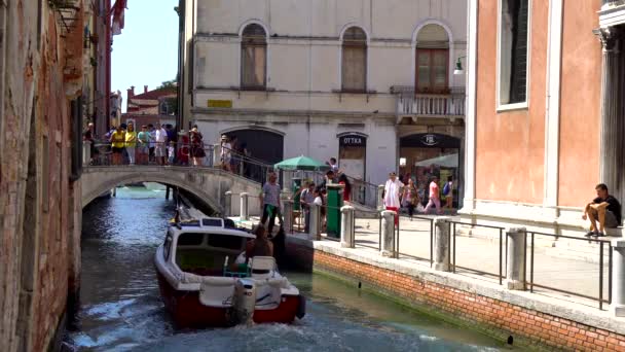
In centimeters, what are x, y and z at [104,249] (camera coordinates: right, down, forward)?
(-570, 201, 2608)

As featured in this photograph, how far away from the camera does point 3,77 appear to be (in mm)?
6859

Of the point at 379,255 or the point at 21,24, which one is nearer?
the point at 21,24

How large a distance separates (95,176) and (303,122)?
9.00 metres

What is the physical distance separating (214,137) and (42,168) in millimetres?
24506

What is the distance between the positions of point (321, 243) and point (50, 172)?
34.5 feet

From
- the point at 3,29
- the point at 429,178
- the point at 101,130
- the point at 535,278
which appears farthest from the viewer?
the point at 101,130

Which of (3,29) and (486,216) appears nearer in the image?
(3,29)

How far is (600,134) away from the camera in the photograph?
56.6 ft

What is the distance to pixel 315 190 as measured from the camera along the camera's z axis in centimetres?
2498

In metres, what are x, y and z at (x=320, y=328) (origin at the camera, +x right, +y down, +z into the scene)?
(0.12, 2.33, 14.50)

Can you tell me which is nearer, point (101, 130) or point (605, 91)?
point (605, 91)

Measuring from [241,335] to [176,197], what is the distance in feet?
109

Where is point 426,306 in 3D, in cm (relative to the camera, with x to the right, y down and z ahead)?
(183, 210, 1534)

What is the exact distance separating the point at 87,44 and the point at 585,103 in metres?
9.30

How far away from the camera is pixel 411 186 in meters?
30.3

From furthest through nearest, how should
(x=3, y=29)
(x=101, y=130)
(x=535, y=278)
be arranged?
(x=101, y=130) → (x=535, y=278) → (x=3, y=29)

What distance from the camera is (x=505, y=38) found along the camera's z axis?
20.8 meters

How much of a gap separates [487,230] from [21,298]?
11998 millimetres

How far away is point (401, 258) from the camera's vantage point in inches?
683

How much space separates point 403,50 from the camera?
35688mm

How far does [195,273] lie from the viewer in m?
16.0

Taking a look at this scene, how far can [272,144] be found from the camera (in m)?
35.2
